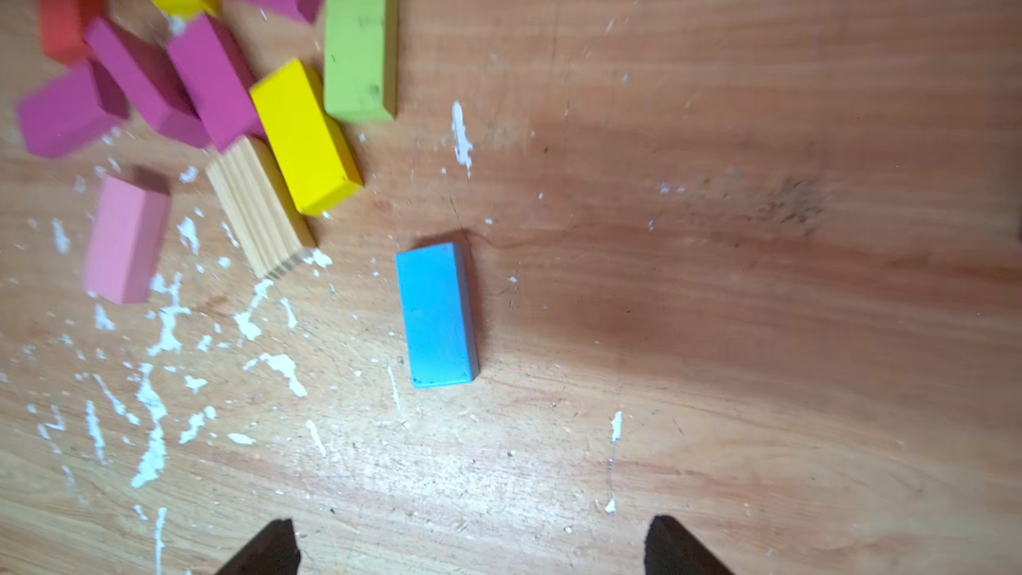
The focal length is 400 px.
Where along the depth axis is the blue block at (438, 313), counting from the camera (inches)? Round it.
7 in

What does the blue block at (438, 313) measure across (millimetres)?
31 mm

